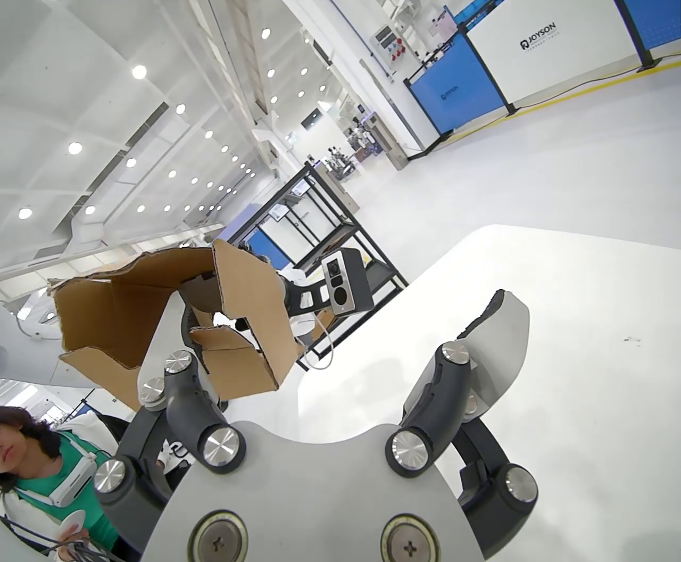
**Depth to the point at [66, 123], please. Measure in m. Tell me briefly.**
Close to 2.89 m.

**Find the distance between the point at [110, 151] and the point at [556, 51]. Measure in m. Tell me briefly.**
approx 5.66 m

**What's the extra depth of the point at [307, 155] beyond the point at [525, 32] (m)? Tell me briefly.**
I'd say 3.15 m.

**Depth reading at the point at [439, 191] (m)? Tell me briefly.**
I'd say 2.68 m.

**What's the z-distance of the point at [110, 151] from the camera (m)? Tell me briefly.**
Close to 3.76 m.

**camera distance: the point at [100, 28] less than the point at [556, 51]?**
No

